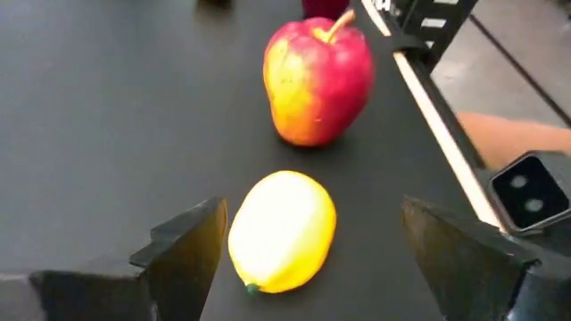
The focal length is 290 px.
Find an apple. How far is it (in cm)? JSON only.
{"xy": [318, 56], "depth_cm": 16.9}
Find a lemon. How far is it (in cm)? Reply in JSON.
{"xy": [282, 230], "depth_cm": 14.0}
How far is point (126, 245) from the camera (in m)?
0.169
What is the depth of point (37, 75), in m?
0.240
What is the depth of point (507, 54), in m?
1.967
